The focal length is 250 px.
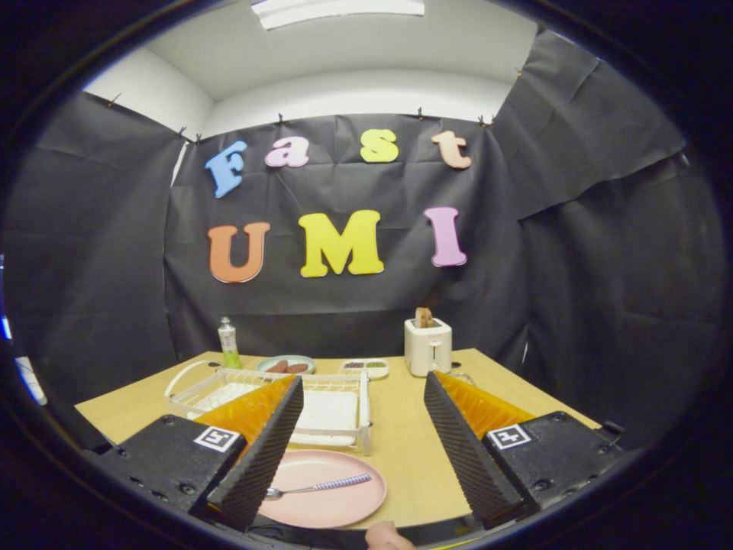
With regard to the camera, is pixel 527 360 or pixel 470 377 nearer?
pixel 470 377

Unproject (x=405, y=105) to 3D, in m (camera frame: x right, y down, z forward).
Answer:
(0.245, -1.213, 1.150)

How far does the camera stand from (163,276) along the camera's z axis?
0.908 metres

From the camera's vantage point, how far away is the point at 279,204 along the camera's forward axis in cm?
105.5

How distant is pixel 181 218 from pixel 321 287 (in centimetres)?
86.9

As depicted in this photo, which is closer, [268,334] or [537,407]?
[537,407]

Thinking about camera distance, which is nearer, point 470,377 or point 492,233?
point 470,377

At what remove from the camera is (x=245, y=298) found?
101.1 centimetres

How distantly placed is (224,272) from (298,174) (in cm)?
63.6

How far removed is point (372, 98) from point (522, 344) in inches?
72.13

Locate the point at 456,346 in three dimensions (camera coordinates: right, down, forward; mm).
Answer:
(410, 370, 1027)

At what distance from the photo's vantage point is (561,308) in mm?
748

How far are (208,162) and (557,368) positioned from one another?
2087mm

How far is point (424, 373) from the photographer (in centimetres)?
65.8

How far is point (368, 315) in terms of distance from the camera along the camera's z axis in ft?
3.354

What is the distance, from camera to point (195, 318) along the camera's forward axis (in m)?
0.969

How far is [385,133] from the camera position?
3.648 feet

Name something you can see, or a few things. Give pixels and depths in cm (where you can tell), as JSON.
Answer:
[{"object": "green bottle", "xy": [228, 344], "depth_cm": 71.1}, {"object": "pink plate", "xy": [328, 500]}, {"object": "compartment tray", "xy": [365, 368]}, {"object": "white toaster", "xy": [427, 346], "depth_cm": 66.5}, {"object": "white wire dish rack", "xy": [328, 409]}, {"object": "table", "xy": [404, 451], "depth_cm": 30.8}]
